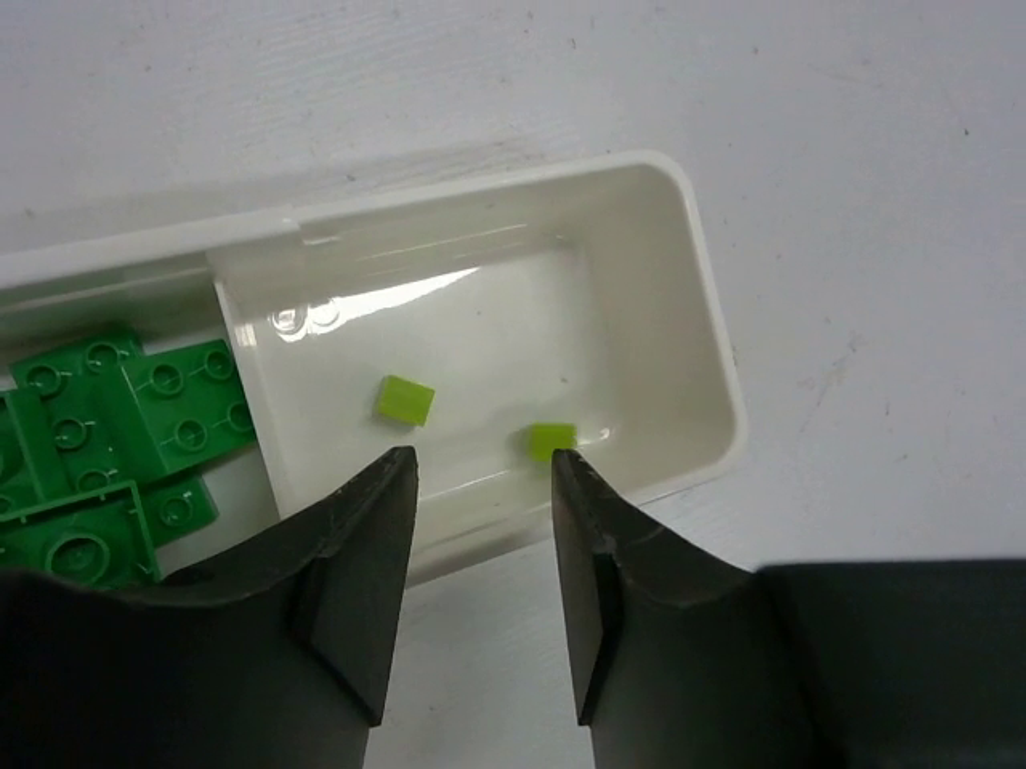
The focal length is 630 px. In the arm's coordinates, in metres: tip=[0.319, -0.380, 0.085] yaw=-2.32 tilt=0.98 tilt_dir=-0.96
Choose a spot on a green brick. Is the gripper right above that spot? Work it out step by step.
Green brick: at (404, 401)
Where the gripper would land: (438, 453)
Offset right in the image ≈ -0.013 m
Offset up in the image ≈ 0.017 m
Image right, in the arm's axes = (cos(yaw), sin(yaw)) = (cos(-2.32), sin(-2.32)) = (-0.681, -0.732)
Image up, in the arm's axes = (-sin(yaw), cos(yaw)) = (0.732, -0.681)
Move = offset right · image right + offset up · image up = -0.013 · (-0.681, -0.732) + 0.017 · (0.732, -0.681) = (0.021, -0.002) m
New position = tip + move = (0.319, -0.380) + (0.021, -0.002) = (0.340, -0.382) m
Length of the move = √(0.021² + (-0.002)²) = 0.021 m
Lined up (within 0.02 m)? 0.021 ≥ 0.02, so no
